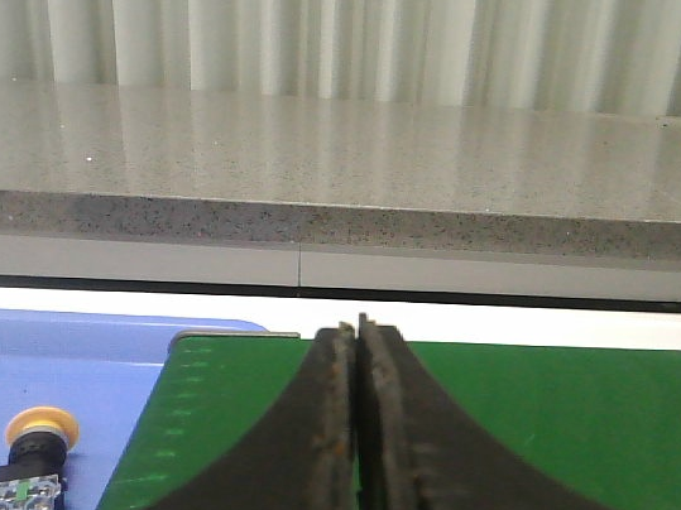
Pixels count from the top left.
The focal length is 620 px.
What's the range from the camera to the button @ [30, 472] (inches)? Number only.
13.1
I'd like to know which is nearer the camera: the green conveyor belt @ [555, 434] or the blue tray @ [24, 367].
green conveyor belt
Let me know the depth of point [543, 28]. (Unit: inches) Number only.
40.3
Along the viewing direction, how far away is point [433, 272] (inches)? Number only.
23.5
